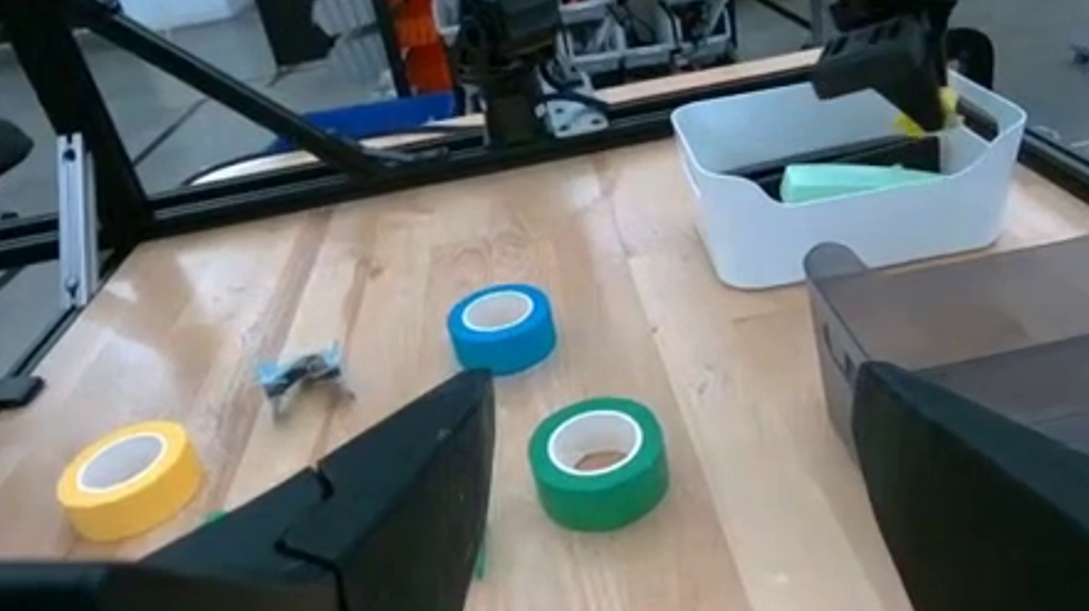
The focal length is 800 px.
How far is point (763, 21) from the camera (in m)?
3.623
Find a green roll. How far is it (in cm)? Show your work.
Location: (600, 461)
Opposite edges: (534, 474), (664, 456)
Size in the image = √((664 - 534)² + (474 - 456)²) = 131 px
Real size ≈ 5.7 cm
Distance = focal length × real size / size in the image = 800 × 5.7 / 131 = 34.8 cm
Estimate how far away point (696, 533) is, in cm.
33.7
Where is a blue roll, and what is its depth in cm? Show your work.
Location: (501, 317)
Opposite edges: (450, 340), (550, 320)
Size in the image = √((550 - 450)² + (340 - 320)²) = 102 px
Real size ≈ 5.8 cm
Distance = focal length × real size / size in the image = 800 × 5.8 / 102 = 45.5 cm
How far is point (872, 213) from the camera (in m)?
0.468
